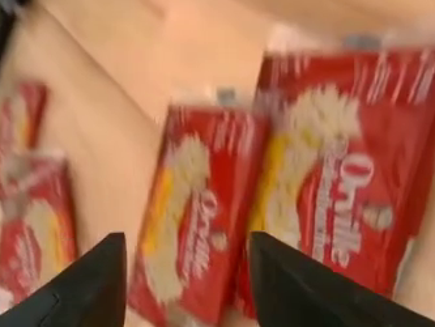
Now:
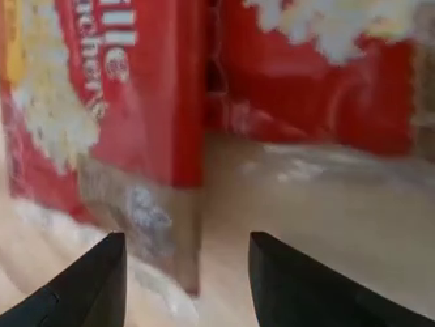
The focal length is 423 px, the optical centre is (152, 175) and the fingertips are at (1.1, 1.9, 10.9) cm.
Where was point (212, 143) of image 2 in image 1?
[231, 313]
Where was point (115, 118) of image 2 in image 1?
[195, 291]
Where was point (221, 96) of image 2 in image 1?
[236, 293]
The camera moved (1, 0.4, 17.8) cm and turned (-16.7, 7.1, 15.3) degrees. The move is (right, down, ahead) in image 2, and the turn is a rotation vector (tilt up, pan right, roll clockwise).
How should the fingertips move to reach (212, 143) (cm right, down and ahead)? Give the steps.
In image 1: (231, 313)
Lens distortion: small
With the camera's turn undone = (231, 313) rotated by (16.7, -7.1, -15.3) degrees = (191, 168)
Disparity in y = 168 - 143 = 25 px
Pixels from centre = 168 - 175 = -7 px
Depth = (focal length * move down - pixels from centre * move ahead) / disparity = (423 * 0.4 - (-7) * 17.8) / 25 = (169.2 - (-124.6)) / 25 = 293.8 / 25 = 11.8 cm
Right of the camera = (x - centre x) * depth / focal length = (212 - 152) * 11.8 / 423 = 1.7 cm
Down from the camera = (y - centre y) * depth / focal length = (143 - 175) * 11.8 / 423 = -0.9 cm
From the fingertips = (right, down, depth) - fingertips = (1.7, -0.9, 11.8) - (1.1, 1.9, 10.9) = (0.6, -2.8, 0.9) cm
Between the fingers? no
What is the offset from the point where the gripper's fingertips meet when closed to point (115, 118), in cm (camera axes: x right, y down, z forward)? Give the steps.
In image 1: (195, 291)
Lens distortion: small
With the camera's turn undone = (195, 291) rotated by (16.7, -7.1, -15.3) degrees = (154, 158)
Disparity in y = 158 - 118 = 40 px
Pixels from centre = 158 - 175 = -17 px
Depth = (focal length * move down - pixels from centre * move ahead) / disparity = (423 * 0.4 - (-17) * 17.8) / 40 = (169.2 - (-302.6)) / 40 = 471.8 / 40 = 11.8 cm
Right of the camera = (x - centre x) * depth / focal length = (115 - 152) * 11.8 / 423 = -1.0 cm
Down from the camera = (y - centre y) * depth / focal length = (118 - 175) * 11.8 / 423 = -1.6 cm
From the fingertips = (right, down, depth) - fingertips = (-1.0, -1.6, 11.8) - (1.1, 1.9, 10.9) = (-2.1, -3.5, 0.9) cm
Between the fingers? no
